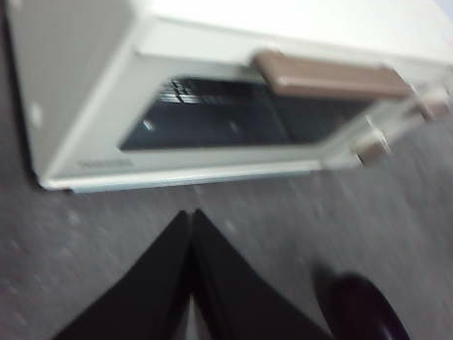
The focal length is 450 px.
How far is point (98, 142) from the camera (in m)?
0.296
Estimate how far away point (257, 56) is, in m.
0.260
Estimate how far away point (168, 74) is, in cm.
25.6
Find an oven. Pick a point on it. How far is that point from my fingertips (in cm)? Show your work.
Where the fingertips would meet: at (195, 222), depth ≈ 12.3 cm
Oven: at (194, 26), depth ≈ 22.4 cm
Forward = object depth − fingertip depth = 22.4 − 12.3 = 10.1 cm
Right of the fingertips ≈ 0.0 cm
Down from the fingertips ≈ -7.4 cm
Straight-line distance = √(forward² + right² + down²) = √(10.1² + 0.0² + (-7.4)²) = 12.5 cm
